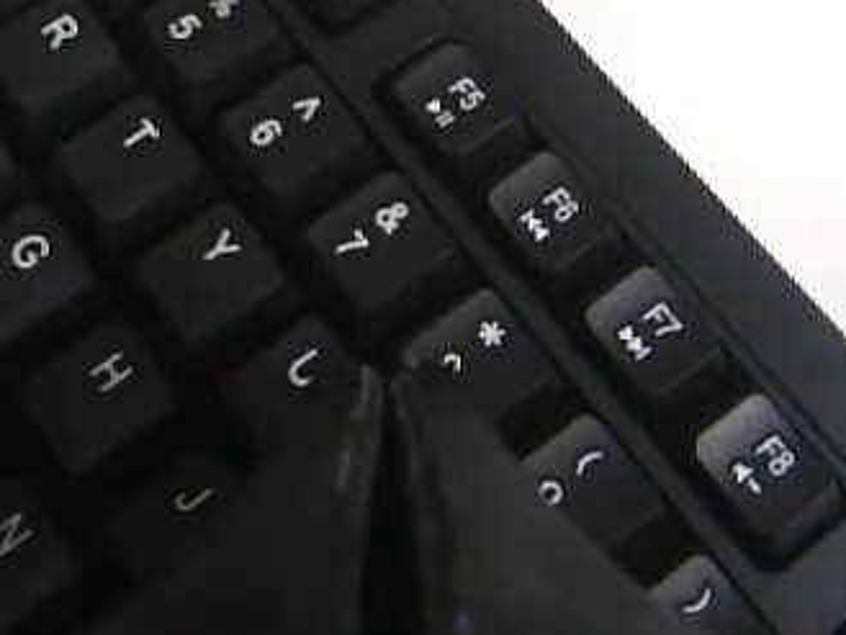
Q1. Lateral offset, tool tip to the keyboard at pixel (42, 91)?
A1. About 4.3 cm to the left.

Q2. Where along the depth axis is the keyboard at pixel (42, 91), counting from the camera?
A2. The depth is 16.2 cm.

